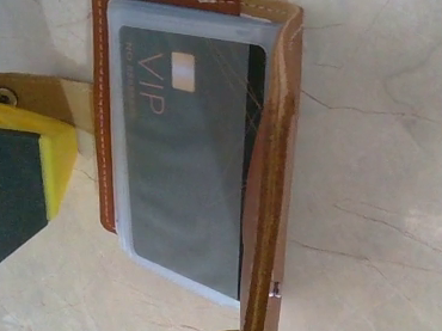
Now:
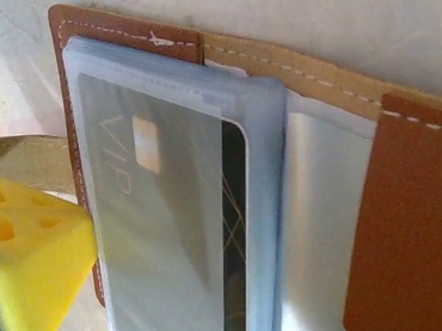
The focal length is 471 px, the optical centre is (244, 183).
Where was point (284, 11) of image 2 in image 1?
out of view
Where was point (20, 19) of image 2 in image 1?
out of view
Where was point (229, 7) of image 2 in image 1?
out of view
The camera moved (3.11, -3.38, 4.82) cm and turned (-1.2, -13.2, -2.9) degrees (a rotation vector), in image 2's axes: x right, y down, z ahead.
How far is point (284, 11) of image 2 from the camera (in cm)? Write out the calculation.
In image 1: out of view, so can't triangulate
Depth: about 8.1 cm
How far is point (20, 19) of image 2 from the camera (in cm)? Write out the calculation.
In image 1: out of view, so can't triangulate
Depth: about 14.9 cm
